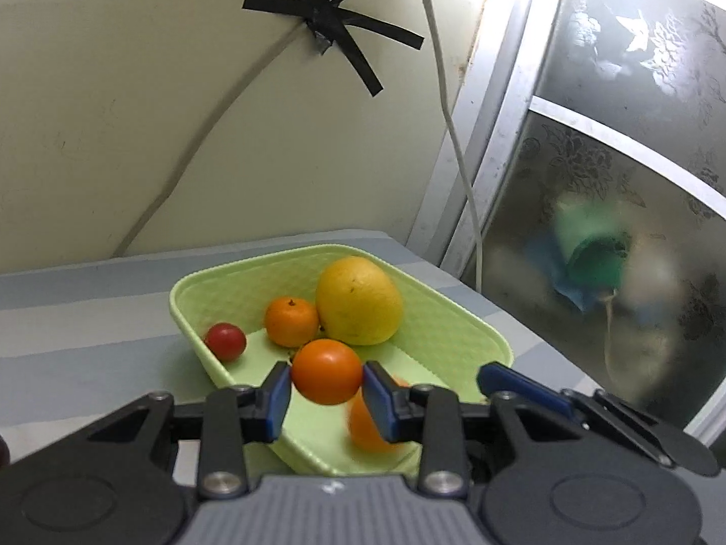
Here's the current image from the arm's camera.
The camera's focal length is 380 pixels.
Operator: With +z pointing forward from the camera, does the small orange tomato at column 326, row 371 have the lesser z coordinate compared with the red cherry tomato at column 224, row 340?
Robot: yes
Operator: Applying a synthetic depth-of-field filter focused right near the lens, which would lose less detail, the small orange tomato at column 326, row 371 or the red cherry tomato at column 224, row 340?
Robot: the small orange tomato
